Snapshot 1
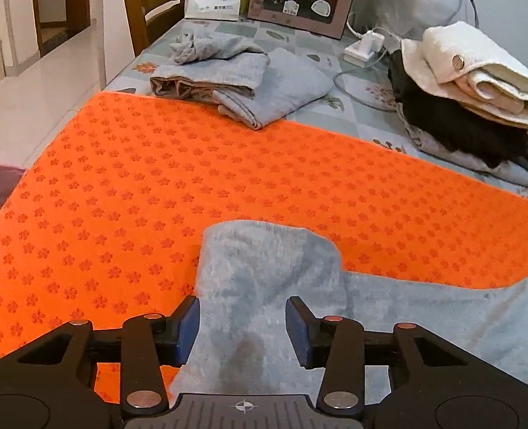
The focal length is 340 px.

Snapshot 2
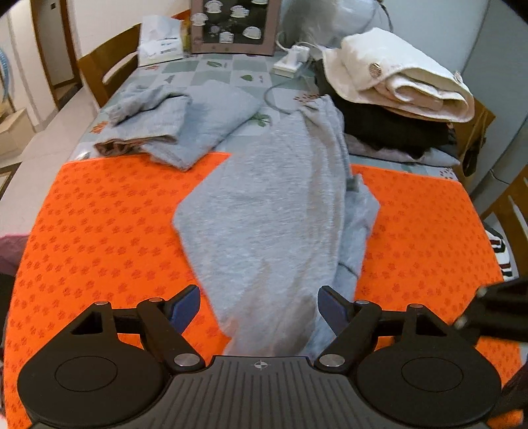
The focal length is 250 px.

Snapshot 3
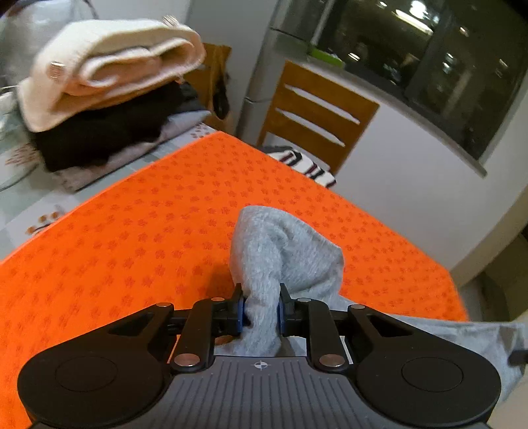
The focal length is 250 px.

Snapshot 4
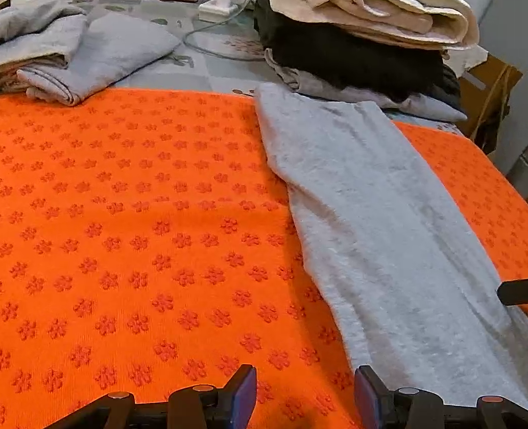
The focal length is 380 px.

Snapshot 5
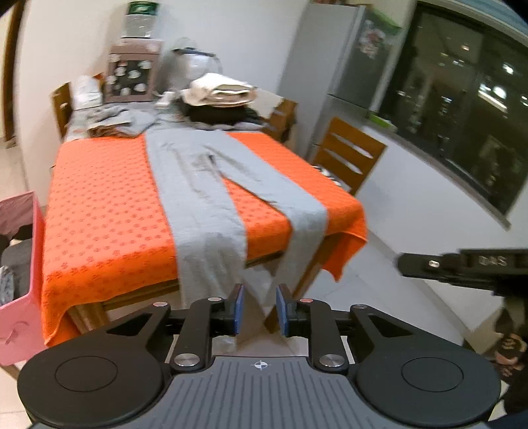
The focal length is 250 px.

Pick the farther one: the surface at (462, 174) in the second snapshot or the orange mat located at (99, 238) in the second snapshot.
Of the pair the surface at (462, 174) in the second snapshot and the orange mat located at (99, 238) in the second snapshot, the one farther out is the surface at (462, 174) in the second snapshot.
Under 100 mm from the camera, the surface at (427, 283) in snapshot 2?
No
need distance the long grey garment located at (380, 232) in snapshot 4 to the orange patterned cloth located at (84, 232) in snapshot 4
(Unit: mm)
From the long grey garment located at (380, 232) in snapshot 4 to the orange patterned cloth located at (84, 232) in snapshot 4 it is 200 mm.
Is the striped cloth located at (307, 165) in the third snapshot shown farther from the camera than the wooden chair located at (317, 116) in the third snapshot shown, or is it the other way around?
For the striped cloth located at (307, 165) in the third snapshot shown versus the wooden chair located at (317, 116) in the third snapshot shown, the deeper object is the wooden chair.
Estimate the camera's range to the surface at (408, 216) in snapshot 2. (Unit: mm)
The camera depth at the surface at (408, 216) in snapshot 2 is 331 mm.
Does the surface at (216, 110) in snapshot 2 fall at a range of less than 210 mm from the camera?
No
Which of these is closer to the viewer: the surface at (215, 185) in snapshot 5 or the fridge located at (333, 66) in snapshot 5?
Out of the surface at (215, 185) in snapshot 5 and the fridge located at (333, 66) in snapshot 5, closest to the camera is the surface at (215, 185) in snapshot 5.
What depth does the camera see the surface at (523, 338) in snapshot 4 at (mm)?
The surface at (523, 338) in snapshot 4 sits 235 mm from the camera.
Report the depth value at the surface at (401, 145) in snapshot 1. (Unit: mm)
The camera is separated from the surface at (401, 145) in snapshot 1 by 490 mm.
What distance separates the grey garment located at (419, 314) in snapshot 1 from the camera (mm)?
The distance from the camera to the grey garment located at (419, 314) in snapshot 1 comes out to 277 mm.
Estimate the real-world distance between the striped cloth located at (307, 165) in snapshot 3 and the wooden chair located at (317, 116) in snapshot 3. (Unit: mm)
A straight line from the striped cloth located at (307, 165) in snapshot 3 to the wooden chair located at (317, 116) in snapshot 3 would be 301 mm long.
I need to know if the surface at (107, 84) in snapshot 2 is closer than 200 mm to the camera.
No
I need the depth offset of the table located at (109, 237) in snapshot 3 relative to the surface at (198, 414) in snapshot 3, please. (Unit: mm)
The extra depth of the table located at (109, 237) in snapshot 3 over the surface at (198, 414) in snapshot 3 is 188 mm.
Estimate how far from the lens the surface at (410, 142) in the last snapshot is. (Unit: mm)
The range from the camera to the surface at (410, 142) in the last snapshot is 1651 mm.
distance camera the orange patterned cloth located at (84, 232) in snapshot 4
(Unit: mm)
From where the picture was taken, the orange patterned cloth located at (84, 232) in snapshot 4 is about 223 mm away.
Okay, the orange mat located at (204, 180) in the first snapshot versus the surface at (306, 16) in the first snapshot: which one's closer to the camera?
Looking at the orange mat located at (204, 180) in the first snapshot and the surface at (306, 16) in the first snapshot, what sits nearer the lens is the orange mat located at (204, 180) in the first snapshot.
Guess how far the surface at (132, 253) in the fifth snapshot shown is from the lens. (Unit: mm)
Measured from the camera, the surface at (132, 253) in the fifth snapshot shown is 345 mm away.
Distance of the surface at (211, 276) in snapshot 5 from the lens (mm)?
Seen from the camera, the surface at (211, 276) in snapshot 5 lies at a depth of 435 mm.
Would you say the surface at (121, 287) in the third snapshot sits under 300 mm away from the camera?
Yes
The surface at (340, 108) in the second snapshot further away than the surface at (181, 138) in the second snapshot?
Yes
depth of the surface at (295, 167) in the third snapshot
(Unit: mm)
The distance between the lens and the surface at (295, 167) in the third snapshot is 749 mm.
